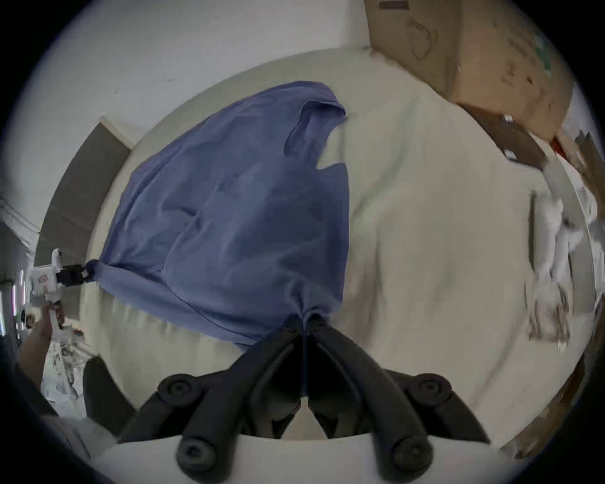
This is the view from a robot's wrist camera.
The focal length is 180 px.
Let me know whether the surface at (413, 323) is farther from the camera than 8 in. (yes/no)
No.
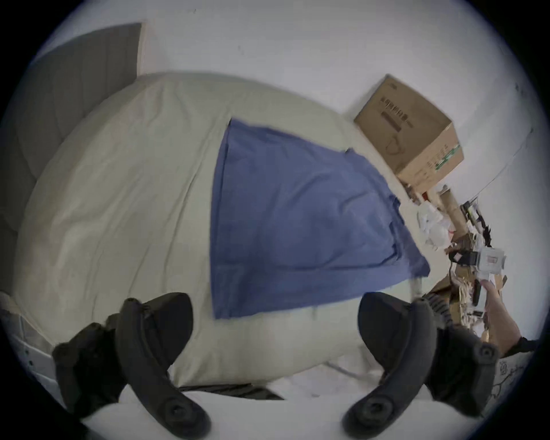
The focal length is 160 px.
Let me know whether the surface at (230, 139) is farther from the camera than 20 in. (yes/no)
No.
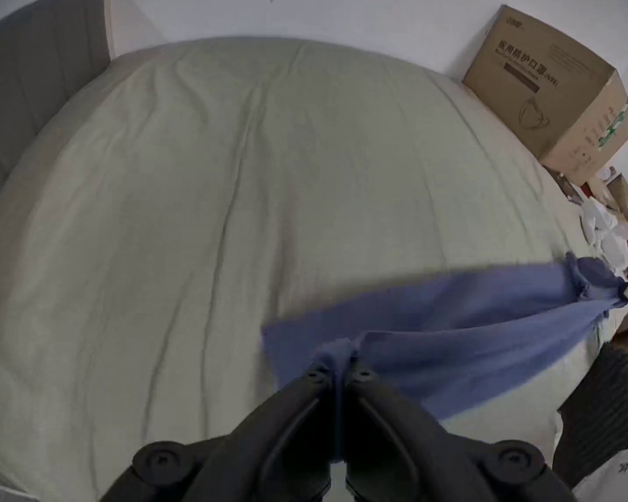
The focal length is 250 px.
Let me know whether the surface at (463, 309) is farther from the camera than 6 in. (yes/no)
Yes.
